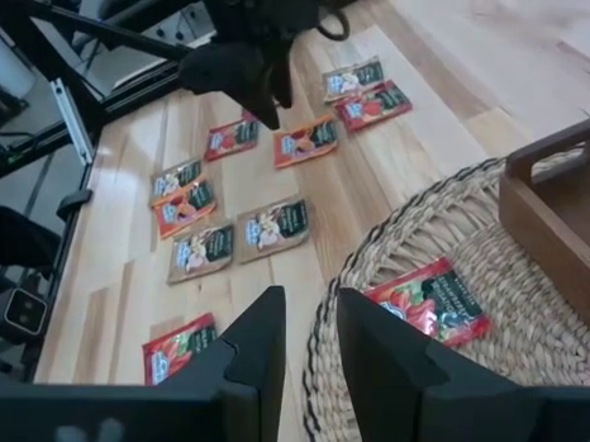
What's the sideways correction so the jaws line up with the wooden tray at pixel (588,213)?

right by 0.211 m

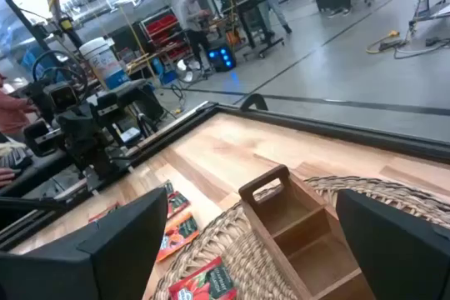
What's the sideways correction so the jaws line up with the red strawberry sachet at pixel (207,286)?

left by 0.034 m

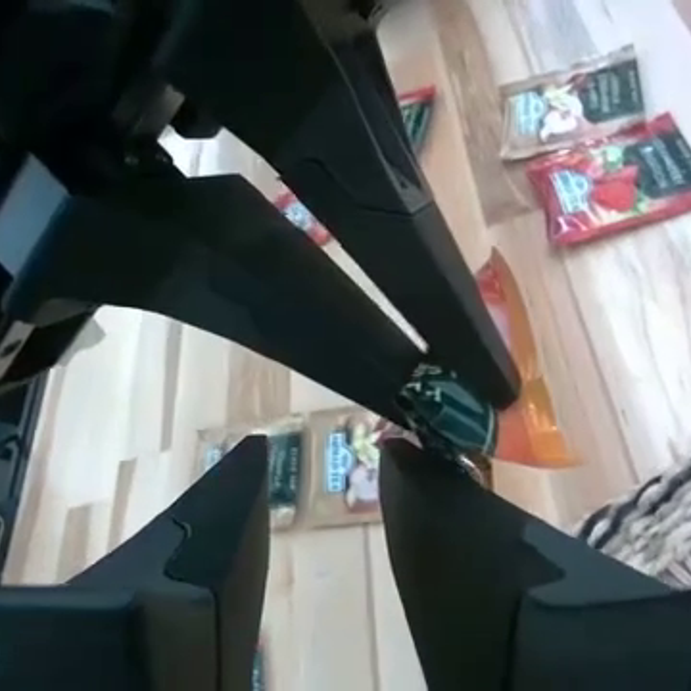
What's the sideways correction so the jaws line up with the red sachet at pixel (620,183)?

right by 0.174 m

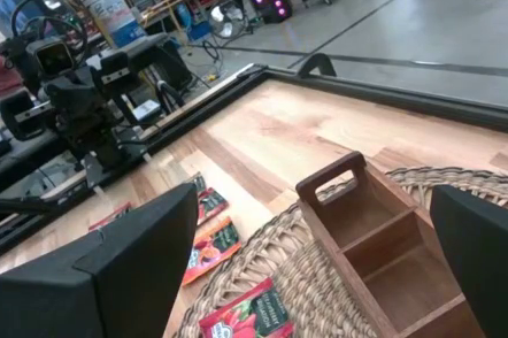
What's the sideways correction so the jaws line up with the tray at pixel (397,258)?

right by 0.082 m

